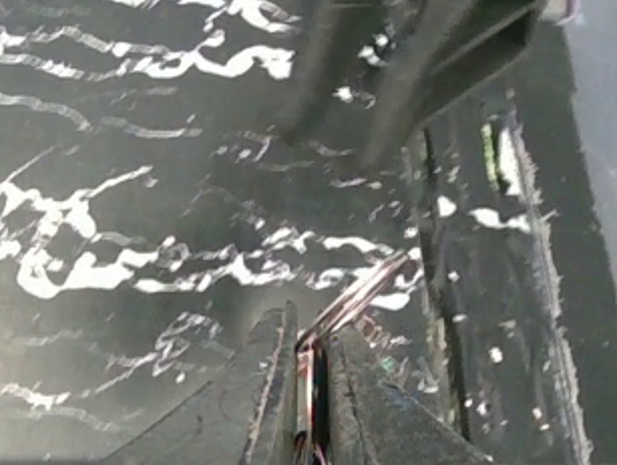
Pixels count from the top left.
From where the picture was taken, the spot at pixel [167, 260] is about 0.40 metres away.
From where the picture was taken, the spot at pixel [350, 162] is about 0.47 metres away.
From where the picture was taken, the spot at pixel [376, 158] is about 0.25 metres away.
